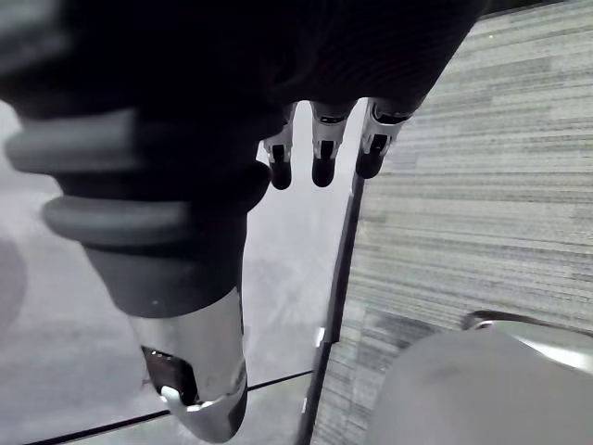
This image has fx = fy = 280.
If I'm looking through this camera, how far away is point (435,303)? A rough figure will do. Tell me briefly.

Looking through the camera, point (435,303) is about 60 cm away.

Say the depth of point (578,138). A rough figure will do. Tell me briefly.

From the lens, point (578,138) is about 53 cm away.

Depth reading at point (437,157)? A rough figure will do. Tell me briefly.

Relative to the camera, point (437,157) sits at a depth of 67 cm.

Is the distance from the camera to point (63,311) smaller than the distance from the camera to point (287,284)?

Yes.

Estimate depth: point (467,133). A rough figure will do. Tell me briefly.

Point (467,133) appears at a camera distance of 65 cm.

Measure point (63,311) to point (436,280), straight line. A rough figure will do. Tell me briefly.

The straight-line distance between point (63,311) and point (436,280) is 64 cm.

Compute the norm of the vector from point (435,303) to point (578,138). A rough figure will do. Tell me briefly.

Between point (435,303) and point (578,138), the distance is 42 cm.

